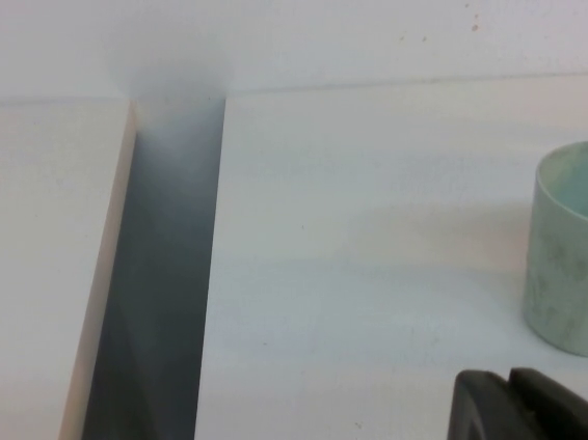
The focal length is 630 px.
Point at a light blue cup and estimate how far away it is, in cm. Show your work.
Position in the image: (556, 300)
Opposite edges: (556, 149), (556, 347)
Span in pixels = 347 - 149 = 198 px
Physical span: about 10.3 cm
Distance from the camera = focal length * physical span / span in pixels = 630 * 10.3 / 198 = 32.8 cm
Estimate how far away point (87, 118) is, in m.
0.60
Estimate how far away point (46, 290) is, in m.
0.41
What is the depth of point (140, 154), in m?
0.65
